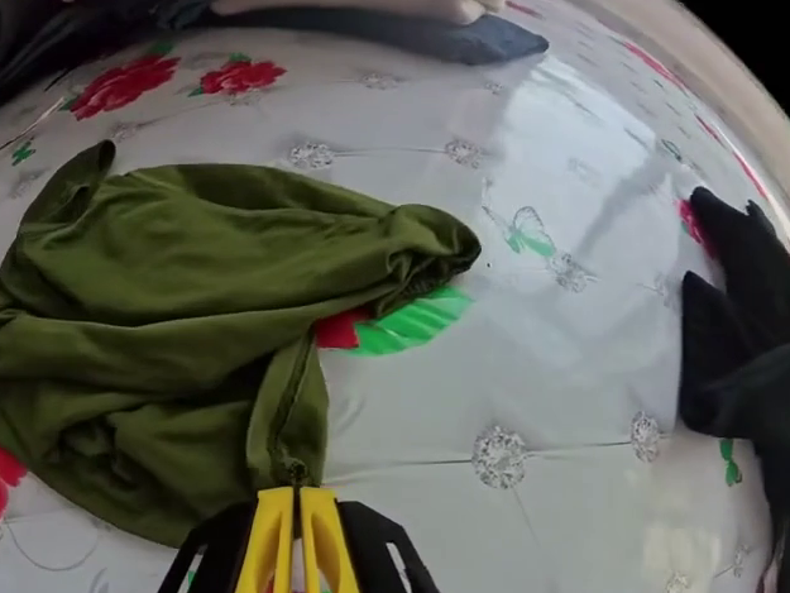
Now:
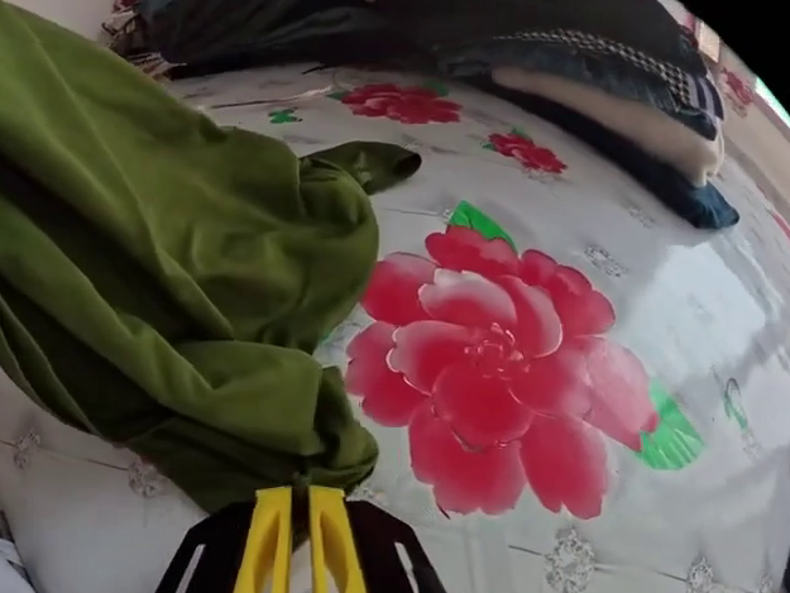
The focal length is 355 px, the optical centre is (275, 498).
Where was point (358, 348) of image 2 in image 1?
moved
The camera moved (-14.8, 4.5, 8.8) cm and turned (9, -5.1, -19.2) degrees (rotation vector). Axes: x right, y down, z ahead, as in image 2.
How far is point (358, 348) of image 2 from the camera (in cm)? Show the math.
In image 1: it moved, so can't triangulate
Depth by eye: about 17.1 cm
